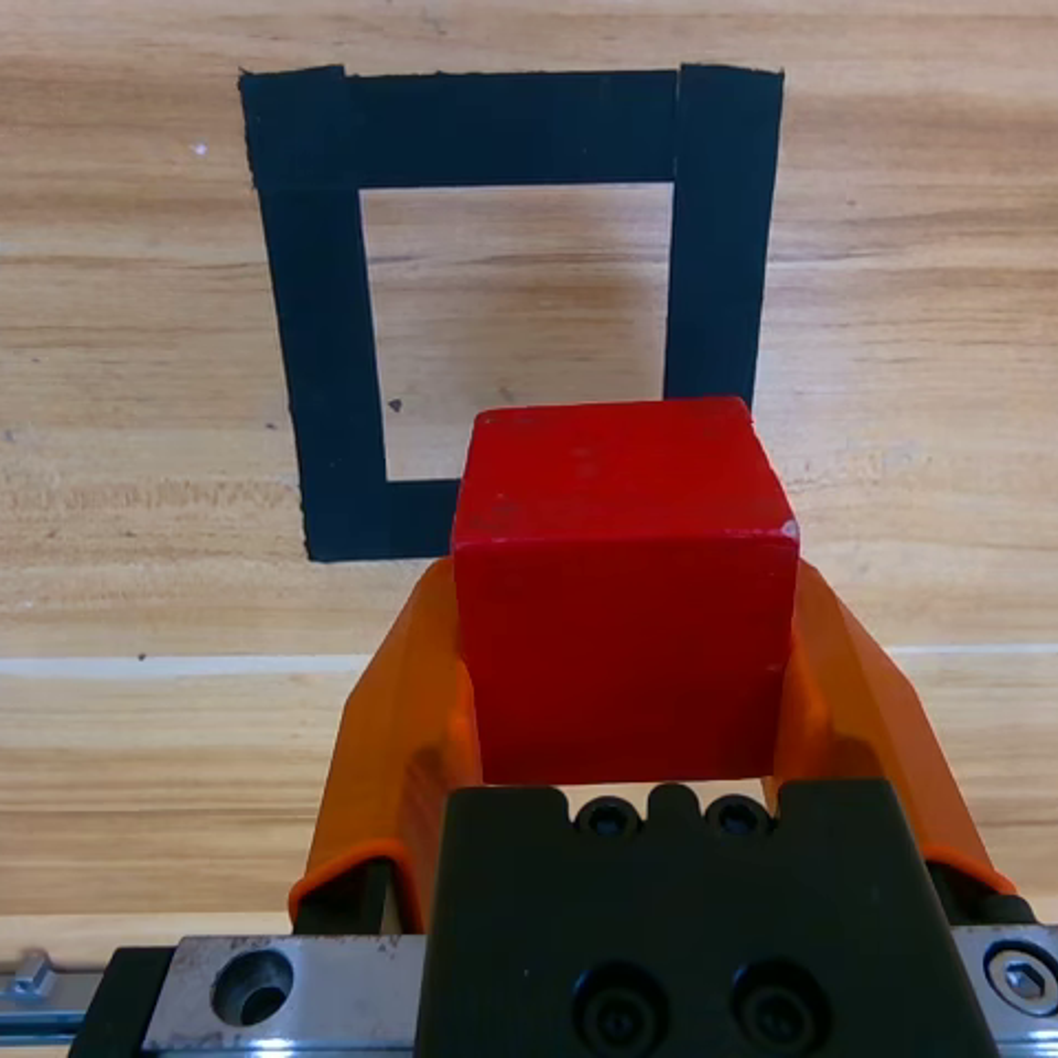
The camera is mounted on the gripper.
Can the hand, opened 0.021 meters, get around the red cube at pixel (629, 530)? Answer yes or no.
no
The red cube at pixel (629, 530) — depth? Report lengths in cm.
10.0 centimeters
